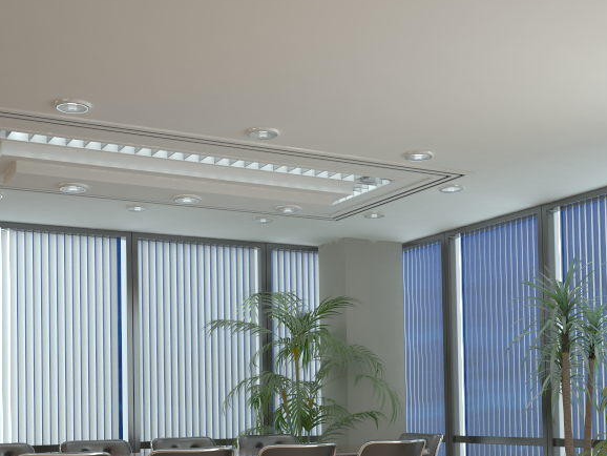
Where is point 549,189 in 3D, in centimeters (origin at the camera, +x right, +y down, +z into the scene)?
(222, -34, 851)

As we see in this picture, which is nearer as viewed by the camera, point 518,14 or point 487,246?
point 518,14

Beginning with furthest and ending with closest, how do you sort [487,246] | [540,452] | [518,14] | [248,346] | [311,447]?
[248,346] > [487,246] > [540,452] > [311,447] > [518,14]

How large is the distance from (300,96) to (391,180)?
7.69ft

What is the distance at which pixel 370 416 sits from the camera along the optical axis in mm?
9823

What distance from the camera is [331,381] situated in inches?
419

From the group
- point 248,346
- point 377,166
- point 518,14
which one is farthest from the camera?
point 248,346

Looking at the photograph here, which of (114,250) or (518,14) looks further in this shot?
(114,250)

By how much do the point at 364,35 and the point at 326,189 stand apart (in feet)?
9.99

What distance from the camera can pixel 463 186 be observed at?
8335 millimetres

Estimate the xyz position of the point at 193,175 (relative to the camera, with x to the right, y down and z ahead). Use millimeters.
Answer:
(-859, -397, 7409)

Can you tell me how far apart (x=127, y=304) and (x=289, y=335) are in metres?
2.05

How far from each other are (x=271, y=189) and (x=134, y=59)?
274cm

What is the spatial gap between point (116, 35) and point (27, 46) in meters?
0.51

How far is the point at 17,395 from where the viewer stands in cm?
930

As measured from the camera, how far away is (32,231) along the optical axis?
9.66 metres

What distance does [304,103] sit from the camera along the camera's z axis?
19.9 feet

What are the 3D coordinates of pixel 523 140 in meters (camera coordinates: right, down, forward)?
(1.61, -0.63, 6.96)

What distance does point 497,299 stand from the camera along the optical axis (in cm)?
977

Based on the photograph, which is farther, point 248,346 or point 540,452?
point 248,346

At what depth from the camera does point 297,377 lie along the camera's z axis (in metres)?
9.84

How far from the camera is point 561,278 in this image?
9.00m

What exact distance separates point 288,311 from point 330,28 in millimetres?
6373
